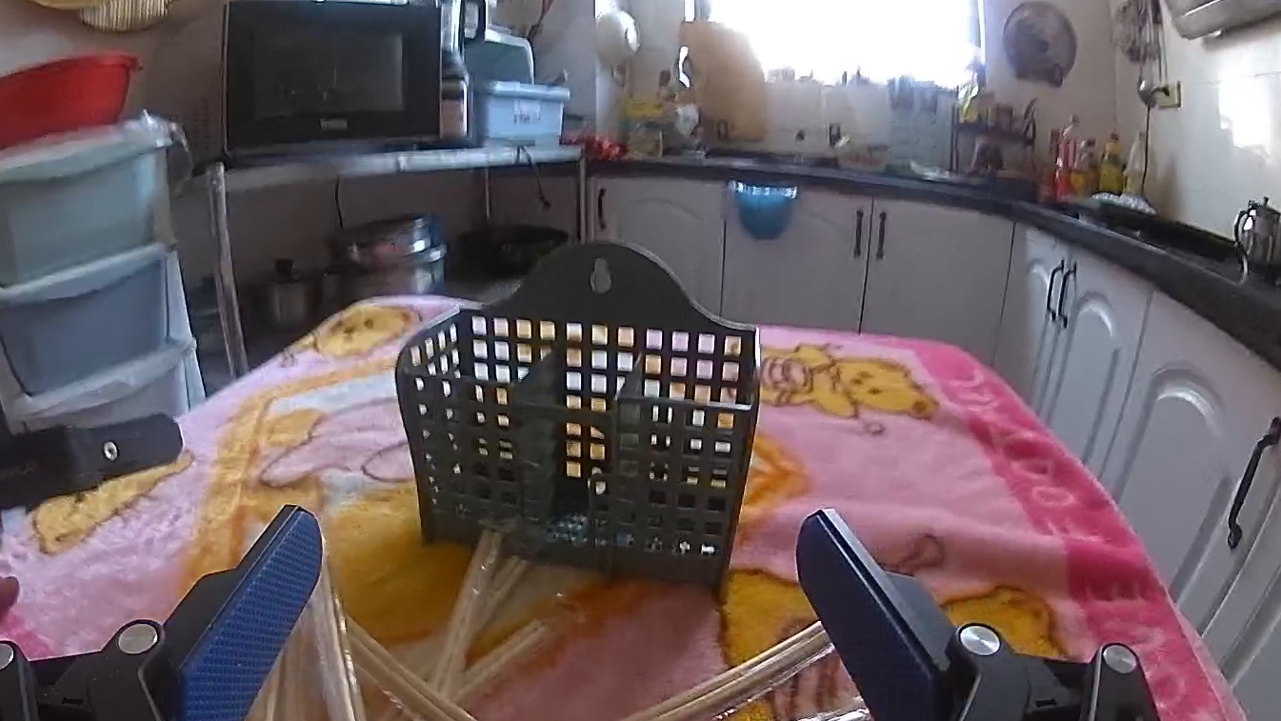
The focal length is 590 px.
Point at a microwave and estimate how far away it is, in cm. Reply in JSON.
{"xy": [256, 76], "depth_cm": 74.8}
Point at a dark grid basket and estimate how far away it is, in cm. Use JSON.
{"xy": [584, 416], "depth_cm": 26.4}
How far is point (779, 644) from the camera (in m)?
0.23
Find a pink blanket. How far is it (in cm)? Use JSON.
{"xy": [907, 438], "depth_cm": 41.1}
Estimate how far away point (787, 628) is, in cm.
24.7
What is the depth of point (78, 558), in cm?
26.9
